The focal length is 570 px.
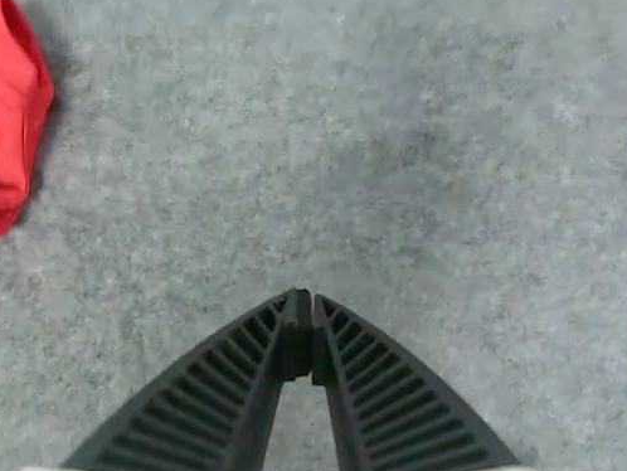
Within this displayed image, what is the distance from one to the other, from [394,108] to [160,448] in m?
0.282

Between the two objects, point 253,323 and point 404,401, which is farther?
point 253,323

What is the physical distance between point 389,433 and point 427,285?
240 millimetres

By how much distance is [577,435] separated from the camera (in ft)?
1.065

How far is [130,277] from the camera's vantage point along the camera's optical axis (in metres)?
0.299

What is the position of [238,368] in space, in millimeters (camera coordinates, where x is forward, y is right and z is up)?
(112, -14, -26)

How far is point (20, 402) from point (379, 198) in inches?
8.18

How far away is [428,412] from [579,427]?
0.924 ft

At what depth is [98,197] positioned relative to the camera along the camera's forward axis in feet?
0.986

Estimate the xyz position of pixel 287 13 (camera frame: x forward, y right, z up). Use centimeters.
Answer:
(33.6, -1.5, 13.2)

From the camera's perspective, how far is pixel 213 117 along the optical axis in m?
0.316

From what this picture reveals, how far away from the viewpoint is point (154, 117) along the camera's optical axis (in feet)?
1.020

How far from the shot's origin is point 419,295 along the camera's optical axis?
322 millimetres

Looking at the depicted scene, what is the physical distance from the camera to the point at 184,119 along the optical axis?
313mm

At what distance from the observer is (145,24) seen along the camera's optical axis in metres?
0.320

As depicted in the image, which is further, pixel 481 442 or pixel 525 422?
pixel 525 422

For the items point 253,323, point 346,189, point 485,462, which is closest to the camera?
point 485,462

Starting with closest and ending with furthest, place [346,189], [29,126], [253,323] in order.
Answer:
[253,323]
[29,126]
[346,189]

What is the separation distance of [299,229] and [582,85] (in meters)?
0.213

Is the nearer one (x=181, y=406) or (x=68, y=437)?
(x=181, y=406)

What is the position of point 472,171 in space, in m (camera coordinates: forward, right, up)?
(0.339, 0.097, 0.039)

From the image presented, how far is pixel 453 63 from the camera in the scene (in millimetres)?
349

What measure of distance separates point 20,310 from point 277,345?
218mm
